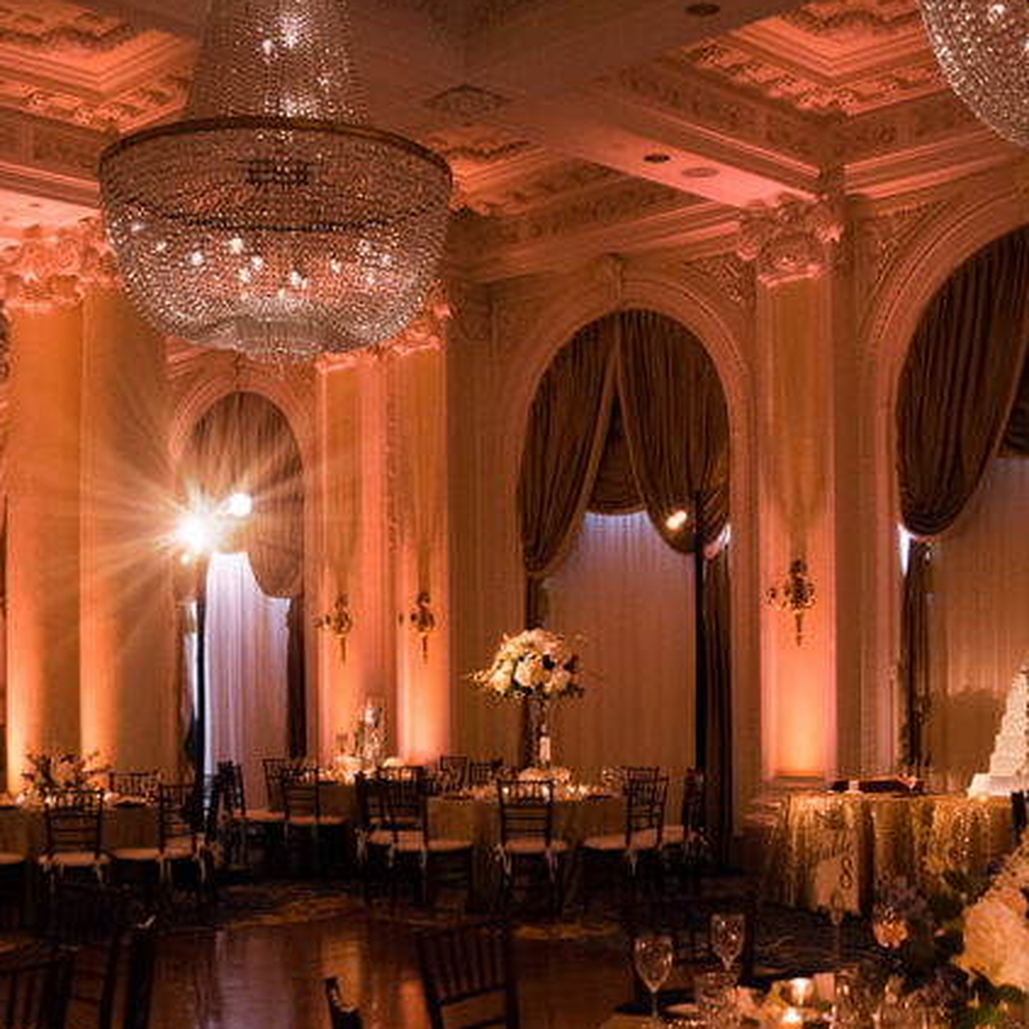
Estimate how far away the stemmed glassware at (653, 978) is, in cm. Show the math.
Edge pixels: (656, 932), (656, 1028)
Physical size ~ 23.1 cm
Size in pixels = 1028 - 932 = 96 px
Focal length ~ 1690 px
Depth = focal length * physical size / size in pixels = 1690 * 23.1 / 96 = 406.7 cm
